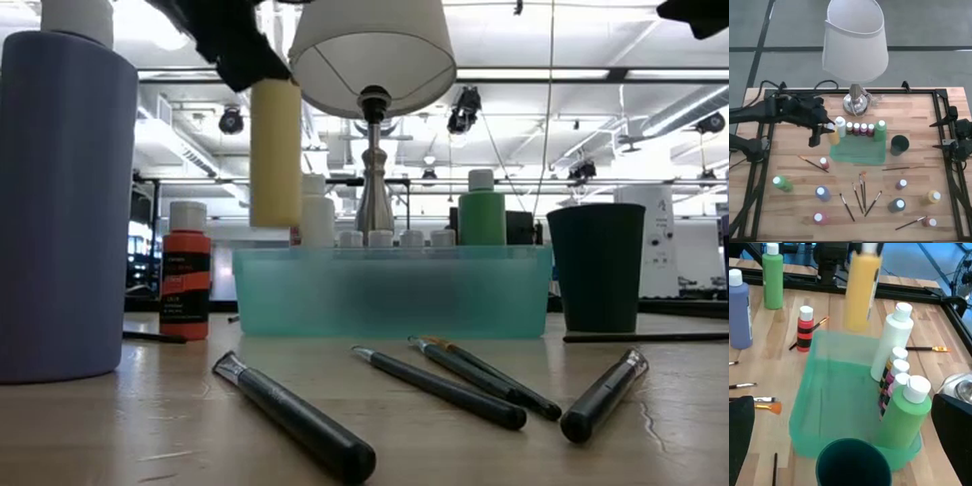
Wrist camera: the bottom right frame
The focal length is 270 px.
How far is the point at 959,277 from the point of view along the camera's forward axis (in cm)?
262.2

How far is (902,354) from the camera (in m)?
0.457

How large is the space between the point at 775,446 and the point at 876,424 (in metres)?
0.176

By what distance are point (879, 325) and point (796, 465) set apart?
1.463ft

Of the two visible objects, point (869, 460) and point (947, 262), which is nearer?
point (869, 460)

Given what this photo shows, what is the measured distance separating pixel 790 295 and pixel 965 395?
53.0cm

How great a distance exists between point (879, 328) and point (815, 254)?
0.947ft

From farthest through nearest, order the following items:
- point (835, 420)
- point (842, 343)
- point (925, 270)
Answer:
point (925, 270) → point (842, 343) → point (835, 420)

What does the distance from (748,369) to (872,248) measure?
12.63 inches

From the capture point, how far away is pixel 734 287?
47.5 centimetres

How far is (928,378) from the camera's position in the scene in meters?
0.591

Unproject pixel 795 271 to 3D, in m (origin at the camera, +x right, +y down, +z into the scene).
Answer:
(-0.181, -0.305, 0.867)

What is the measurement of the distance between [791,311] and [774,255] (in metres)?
0.149

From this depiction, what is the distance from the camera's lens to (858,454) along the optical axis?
327mm

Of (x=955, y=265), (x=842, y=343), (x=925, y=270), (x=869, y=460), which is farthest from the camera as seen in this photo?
(x=955, y=265)

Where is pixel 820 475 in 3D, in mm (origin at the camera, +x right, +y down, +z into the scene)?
(-34, 127, 305)

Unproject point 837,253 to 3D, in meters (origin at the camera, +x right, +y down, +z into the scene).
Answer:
(-0.038, -0.307, 0.737)

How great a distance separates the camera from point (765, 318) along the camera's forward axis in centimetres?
66.5

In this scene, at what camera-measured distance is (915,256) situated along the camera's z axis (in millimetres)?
3826

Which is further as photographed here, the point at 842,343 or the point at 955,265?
the point at 955,265

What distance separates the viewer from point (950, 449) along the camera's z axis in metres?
0.098

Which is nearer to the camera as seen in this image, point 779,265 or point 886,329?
point 886,329

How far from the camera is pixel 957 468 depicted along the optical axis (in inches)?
3.72
